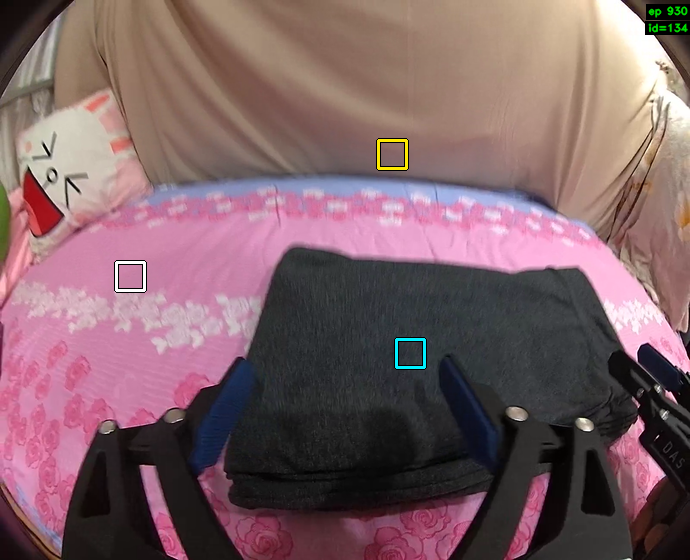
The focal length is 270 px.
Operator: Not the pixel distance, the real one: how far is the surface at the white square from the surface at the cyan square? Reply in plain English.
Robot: 32.4 centimeters
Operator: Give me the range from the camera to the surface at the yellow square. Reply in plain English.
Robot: It's 45.7 centimeters away.
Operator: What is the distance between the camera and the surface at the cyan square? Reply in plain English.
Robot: 15.8 centimeters, roughly.
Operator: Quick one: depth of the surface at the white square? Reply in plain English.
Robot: That's 25.0 centimeters.
